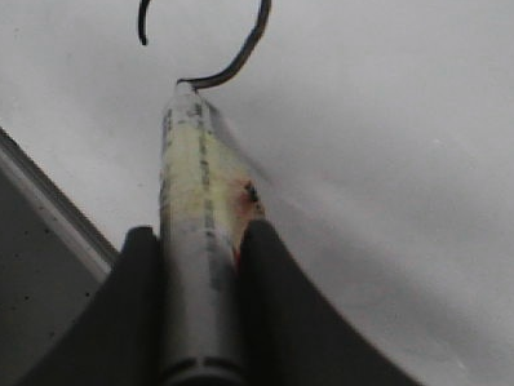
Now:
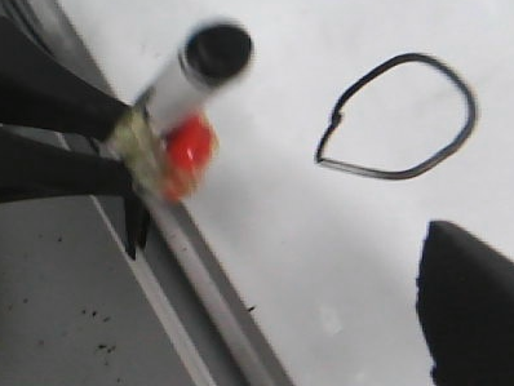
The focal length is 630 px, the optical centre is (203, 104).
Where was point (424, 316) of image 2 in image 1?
on the gripper
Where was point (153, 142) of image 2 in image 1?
moved
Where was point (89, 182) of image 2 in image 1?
moved
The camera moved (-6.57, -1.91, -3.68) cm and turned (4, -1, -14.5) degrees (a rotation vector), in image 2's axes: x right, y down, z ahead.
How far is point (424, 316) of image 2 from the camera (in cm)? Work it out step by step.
Same point in image 1: it moves with the camera, so can't triangulate
Estimated depth ≈ 11.1 cm
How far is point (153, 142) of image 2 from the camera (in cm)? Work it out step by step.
Same point in image 1: it moved, so can't triangulate
Estimated depth ≈ 18.3 cm
